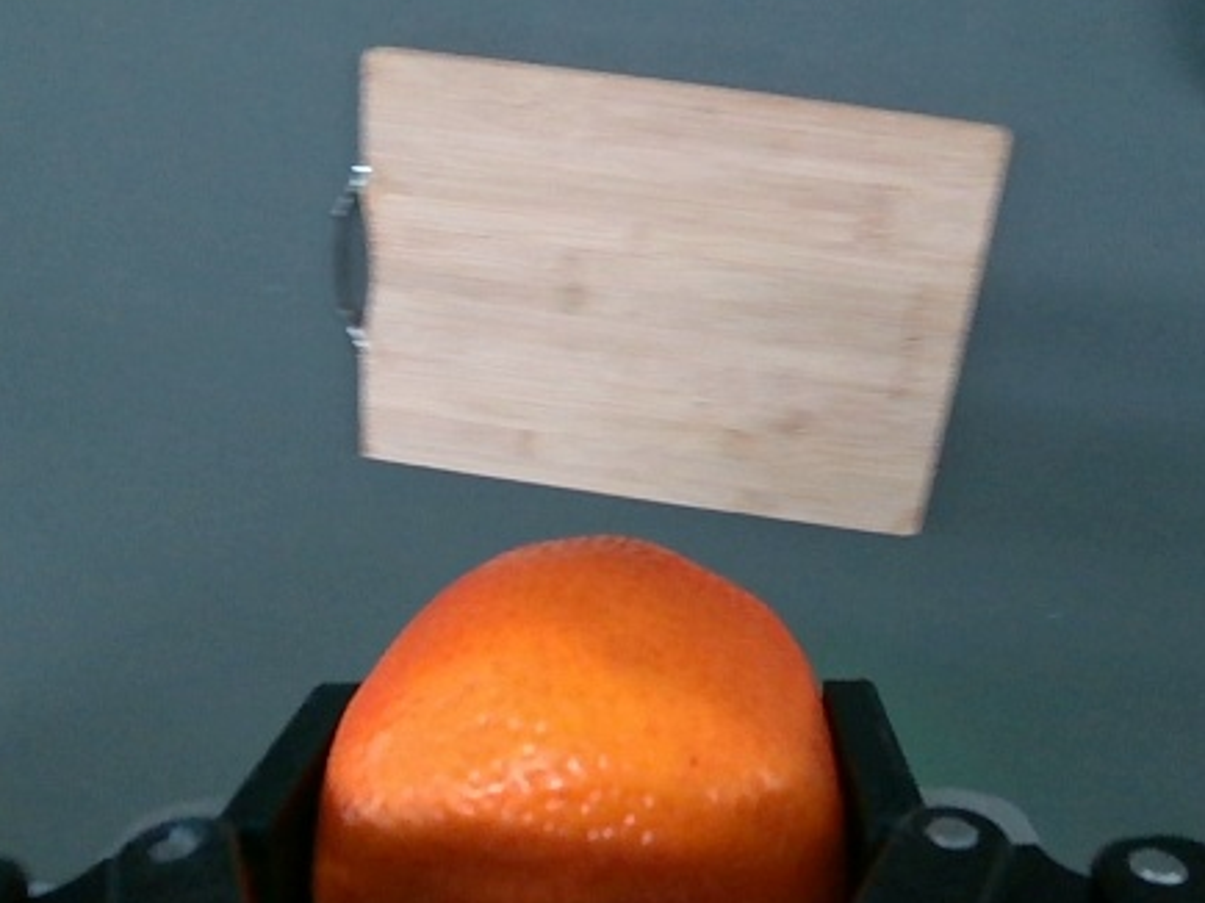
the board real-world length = 34.8 cm.
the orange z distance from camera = 12.6 cm.
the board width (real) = 23.8 cm.
